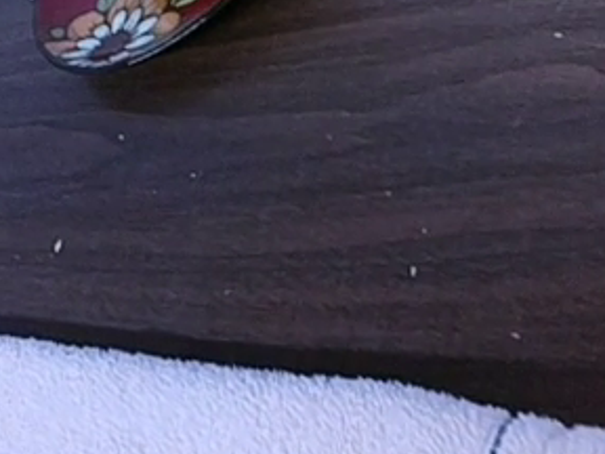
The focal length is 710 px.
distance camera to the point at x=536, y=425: 16.1 centimetres
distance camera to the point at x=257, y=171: 25.5 centimetres
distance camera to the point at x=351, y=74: 25.0 centimetres
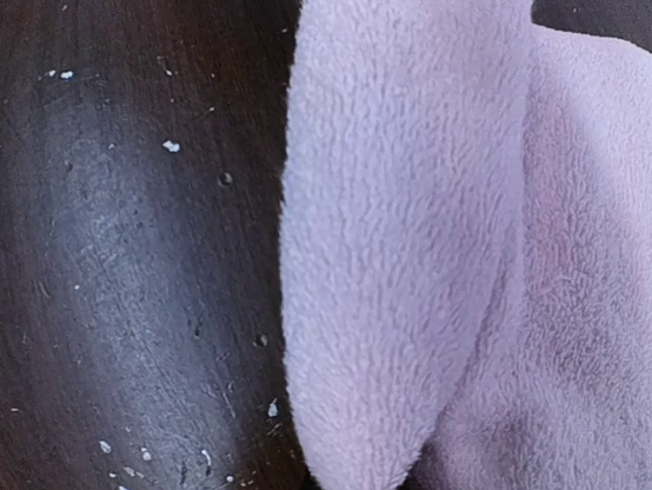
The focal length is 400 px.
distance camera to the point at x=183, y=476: 9.5 centimetres
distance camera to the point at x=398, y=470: 6.1 centimetres
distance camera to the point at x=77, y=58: 10.4 centimetres
